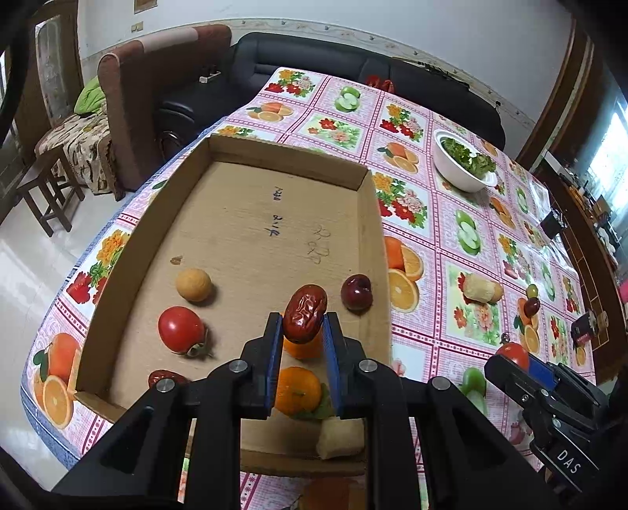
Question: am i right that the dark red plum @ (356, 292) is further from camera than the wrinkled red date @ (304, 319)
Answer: Yes.

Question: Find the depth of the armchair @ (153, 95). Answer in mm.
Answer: 866 millimeters.

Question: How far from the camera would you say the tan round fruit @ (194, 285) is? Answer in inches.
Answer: 6.5 inches.

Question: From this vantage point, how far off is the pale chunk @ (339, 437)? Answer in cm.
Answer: 11.9 centimeters.

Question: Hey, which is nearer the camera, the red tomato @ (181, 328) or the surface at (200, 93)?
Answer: The red tomato @ (181, 328).

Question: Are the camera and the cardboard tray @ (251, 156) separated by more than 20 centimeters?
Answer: Yes.

